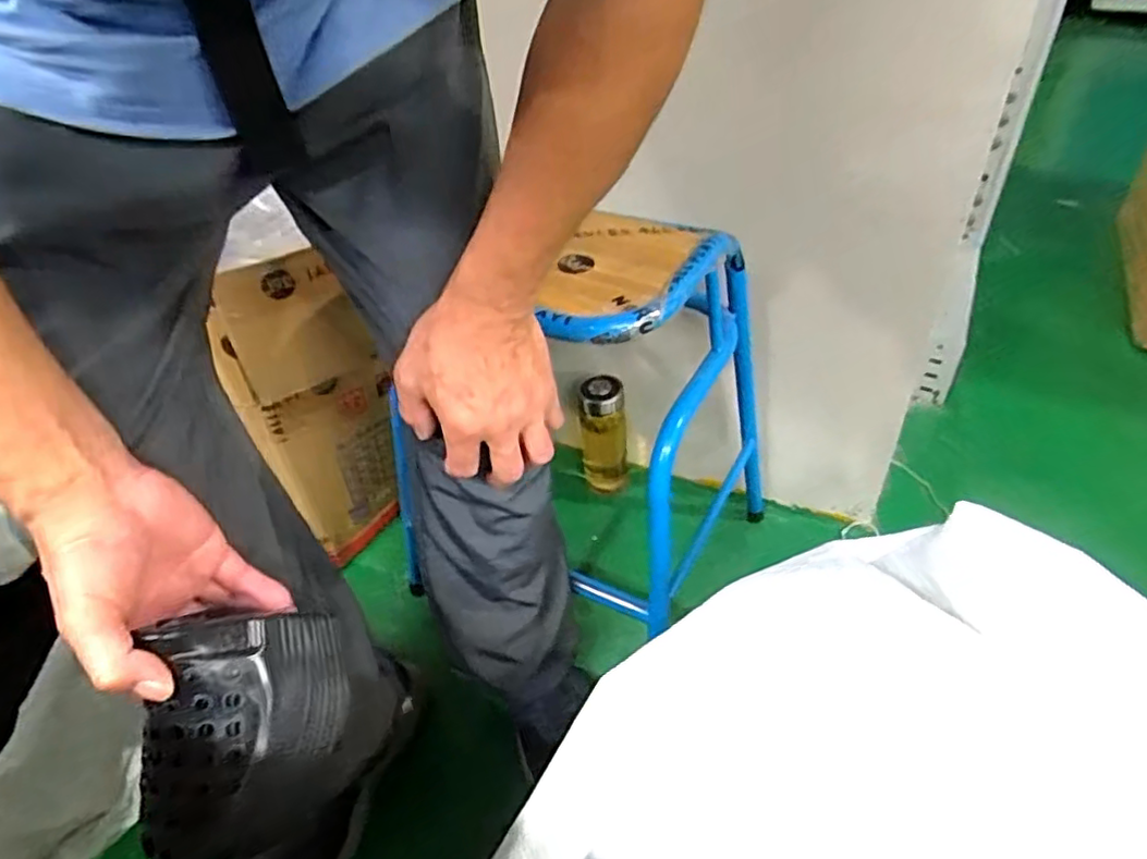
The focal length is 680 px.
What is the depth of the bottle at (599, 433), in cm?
102.9
